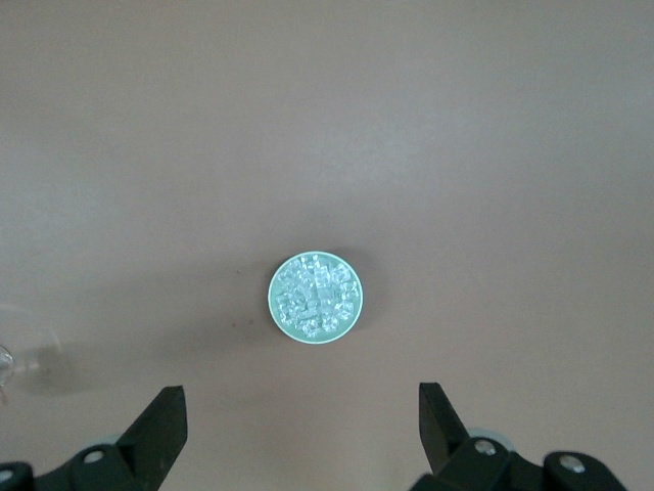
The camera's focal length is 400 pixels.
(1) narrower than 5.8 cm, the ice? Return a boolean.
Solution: false
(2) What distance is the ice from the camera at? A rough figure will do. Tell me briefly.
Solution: 58 cm.
